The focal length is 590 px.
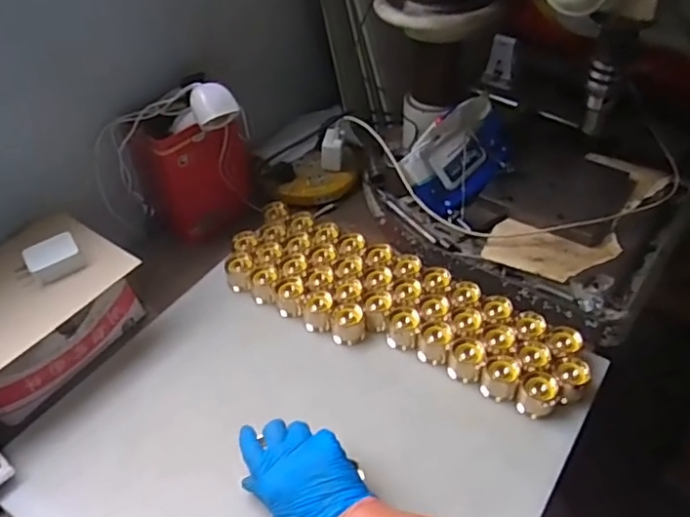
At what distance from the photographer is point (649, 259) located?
30.46 inches

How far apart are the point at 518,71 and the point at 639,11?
0.53m

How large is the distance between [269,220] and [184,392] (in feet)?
0.92

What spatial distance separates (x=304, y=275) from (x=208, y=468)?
0.27 metres

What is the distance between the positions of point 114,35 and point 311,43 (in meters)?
0.34

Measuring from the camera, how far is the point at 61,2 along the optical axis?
695mm

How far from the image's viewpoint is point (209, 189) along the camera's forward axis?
2.721ft

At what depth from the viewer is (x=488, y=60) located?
1158mm

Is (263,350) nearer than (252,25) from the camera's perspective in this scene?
Yes

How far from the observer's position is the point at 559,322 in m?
0.72

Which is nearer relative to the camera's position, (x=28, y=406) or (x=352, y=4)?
(x=28, y=406)

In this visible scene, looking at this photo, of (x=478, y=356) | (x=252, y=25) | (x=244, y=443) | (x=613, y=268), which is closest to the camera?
(x=244, y=443)

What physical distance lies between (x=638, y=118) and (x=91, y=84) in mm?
857

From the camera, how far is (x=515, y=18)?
1061 millimetres

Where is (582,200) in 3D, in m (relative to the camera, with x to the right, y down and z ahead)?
(0.330, -0.081, 0.816)

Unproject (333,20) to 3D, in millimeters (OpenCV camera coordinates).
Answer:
(-19, -389, 962)

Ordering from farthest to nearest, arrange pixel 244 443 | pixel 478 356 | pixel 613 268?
pixel 613 268, pixel 478 356, pixel 244 443

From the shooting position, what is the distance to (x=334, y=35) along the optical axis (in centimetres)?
97.8

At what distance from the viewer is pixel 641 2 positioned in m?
0.58

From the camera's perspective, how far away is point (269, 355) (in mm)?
706

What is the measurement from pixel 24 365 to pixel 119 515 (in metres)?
0.19

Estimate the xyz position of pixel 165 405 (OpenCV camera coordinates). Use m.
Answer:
(-0.202, 0.166, 0.663)

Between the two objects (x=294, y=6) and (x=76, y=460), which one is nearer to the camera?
(x=76, y=460)
